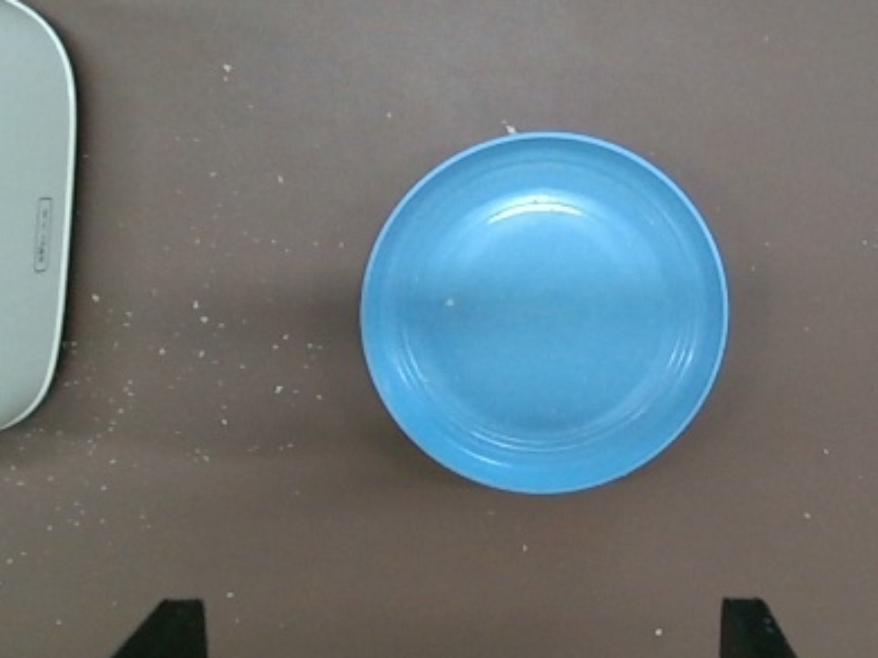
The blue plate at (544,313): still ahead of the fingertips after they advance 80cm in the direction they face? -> No
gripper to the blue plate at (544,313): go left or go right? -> right
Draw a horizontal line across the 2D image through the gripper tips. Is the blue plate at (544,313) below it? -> No
